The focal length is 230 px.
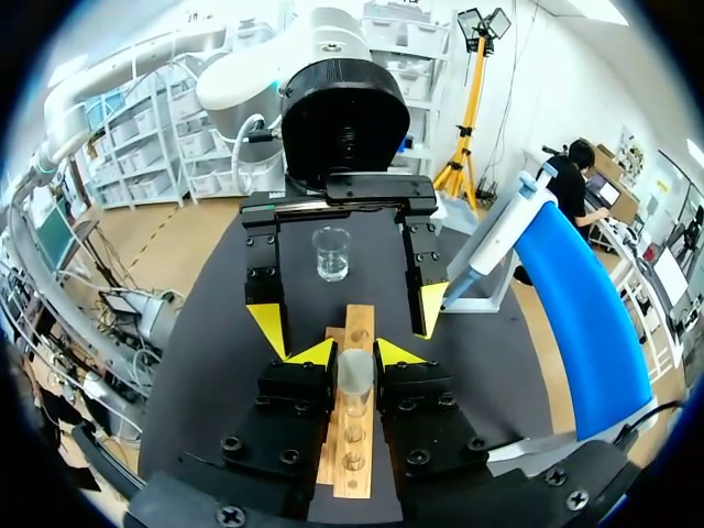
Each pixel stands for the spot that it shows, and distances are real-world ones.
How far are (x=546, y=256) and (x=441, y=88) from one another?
202.6 centimetres

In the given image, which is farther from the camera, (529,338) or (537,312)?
(537,312)

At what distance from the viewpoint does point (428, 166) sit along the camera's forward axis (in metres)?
1.822

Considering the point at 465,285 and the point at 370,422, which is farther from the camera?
the point at 465,285

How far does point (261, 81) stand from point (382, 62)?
1.924m

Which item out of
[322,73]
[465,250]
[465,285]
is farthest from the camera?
[465,250]

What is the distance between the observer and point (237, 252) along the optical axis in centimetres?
48.0

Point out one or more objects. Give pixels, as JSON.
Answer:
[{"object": "tube", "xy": [354, 377]}]

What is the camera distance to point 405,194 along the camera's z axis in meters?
0.146

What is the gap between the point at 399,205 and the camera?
15.7cm

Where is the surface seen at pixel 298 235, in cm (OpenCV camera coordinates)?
(-13.5, -4.9, 52.8)

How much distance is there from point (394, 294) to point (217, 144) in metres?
2.072

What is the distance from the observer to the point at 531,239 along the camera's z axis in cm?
19.0

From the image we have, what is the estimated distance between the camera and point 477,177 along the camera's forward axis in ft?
7.179

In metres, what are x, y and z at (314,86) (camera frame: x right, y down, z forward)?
(-0.018, -0.073, 0.079)

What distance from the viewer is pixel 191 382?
264 mm

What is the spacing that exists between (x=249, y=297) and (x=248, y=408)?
25.4 centimetres

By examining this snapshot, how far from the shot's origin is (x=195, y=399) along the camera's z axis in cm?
24.4
